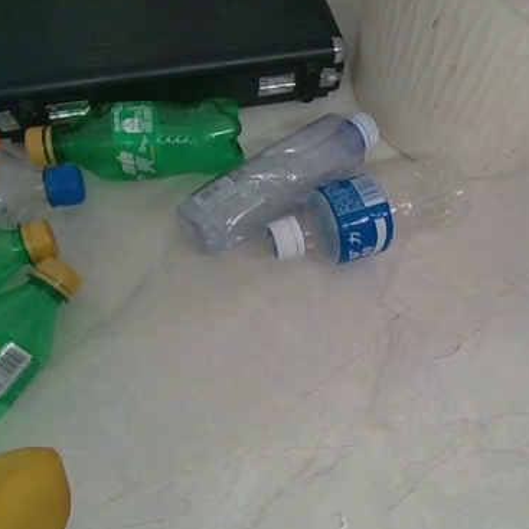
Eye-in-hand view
[request] Hit the green bottle at (137, 140) sideways toward the farthest side edge of the frame. Which way is that, right or left?
[reply] right
[request] Would pushing the blue-labelled bottle at (361, 216) to the left, as seen from the camera, move it toward the green bottle at (137, 140)?
[reply] yes
[request] If the image were flipped left-to-right, on which side of the blue-labelled bottle at (361, 216) would the label-less bottle at (270, 183) be, right or left?
[reply] right
[request] Would you disagree or agree that, from the camera's view, the label-less bottle at (270, 183) is not on the gripper's left?
[reply] disagree
